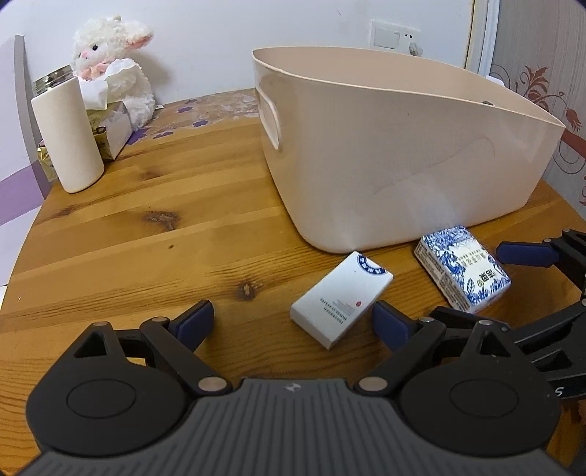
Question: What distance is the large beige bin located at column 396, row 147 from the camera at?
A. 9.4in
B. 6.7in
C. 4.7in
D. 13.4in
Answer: C.

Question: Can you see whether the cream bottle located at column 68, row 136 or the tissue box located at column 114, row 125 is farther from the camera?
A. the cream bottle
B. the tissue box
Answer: B.

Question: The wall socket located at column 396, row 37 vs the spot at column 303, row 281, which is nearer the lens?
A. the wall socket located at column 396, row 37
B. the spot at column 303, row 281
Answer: B.

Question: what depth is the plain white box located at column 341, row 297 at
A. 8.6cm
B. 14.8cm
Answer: B.

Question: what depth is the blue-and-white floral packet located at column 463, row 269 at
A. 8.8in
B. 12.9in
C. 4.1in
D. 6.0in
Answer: D.

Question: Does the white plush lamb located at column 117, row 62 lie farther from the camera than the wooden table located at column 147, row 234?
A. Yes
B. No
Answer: A.

